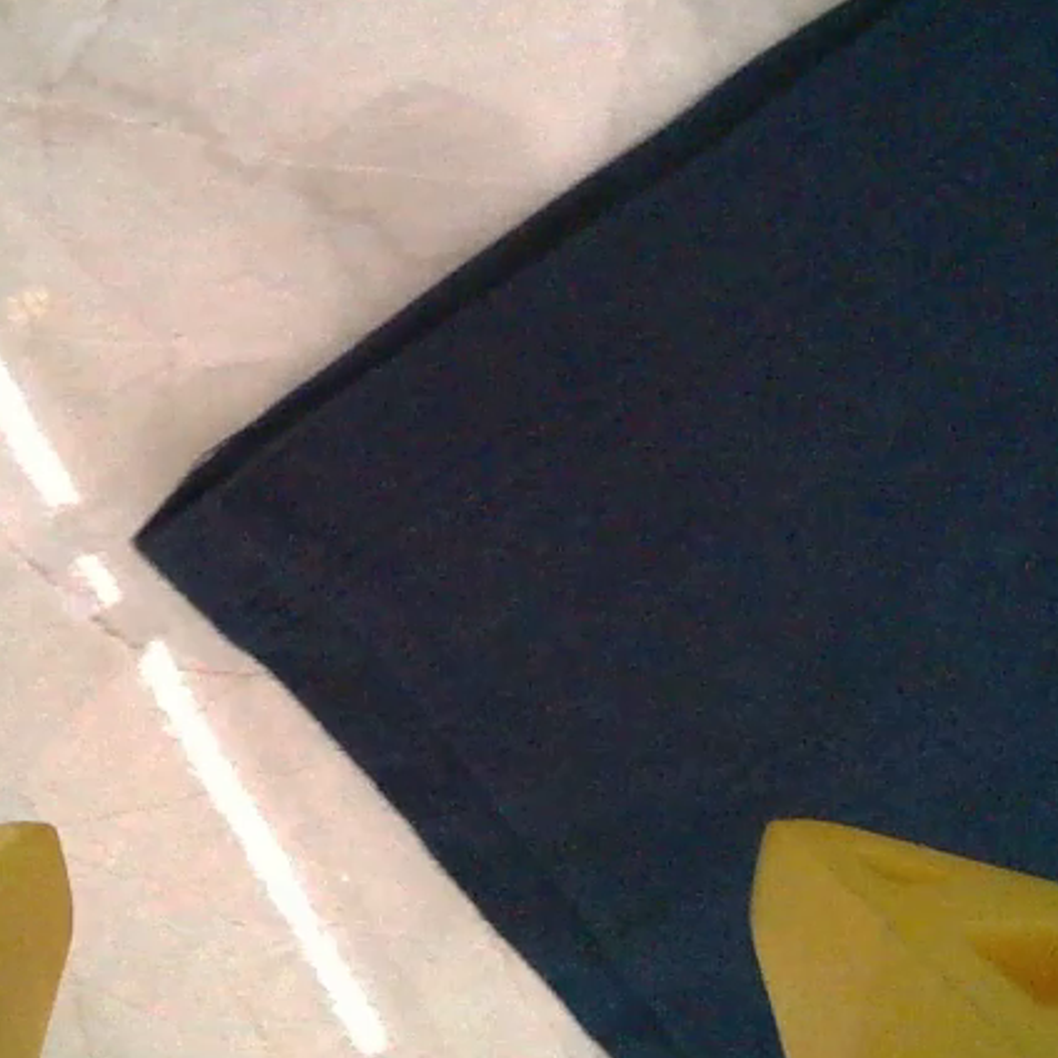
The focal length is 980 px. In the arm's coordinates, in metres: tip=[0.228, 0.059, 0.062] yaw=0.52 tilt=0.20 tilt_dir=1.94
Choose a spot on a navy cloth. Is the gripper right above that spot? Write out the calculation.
Navy cloth: pixel (779, 490)
Going straight down, the gripper lands at: (397, 673)
Error right in the picture ≈ 0.051 m
Error up in the picture ≈ 0.026 m
Picture right, in the arm's axes = (cos(yaw), sin(yaw)) = (cos(0.52), sin(0.52)) = (0.868, 0.497)
Picture up, in the arm's axes = (-sin(yaw), cos(yaw)) = (-0.497, 0.868)
Move = error right * picture right + error up * picture up = 0.051 * (0.868, 0.497) + 0.026 * (-0.497, 0.868) = (0.031, 0.048) m
Target = tip + move = (0.228, 0.059) + (0.031, 0.048) = (0.259, 0.107) m
Length of the move = sqrt(0.031^2 + 0.048^2) = 0.057 m
Lined up (within 0.02 m)? 0.057 >= 0.02, so no
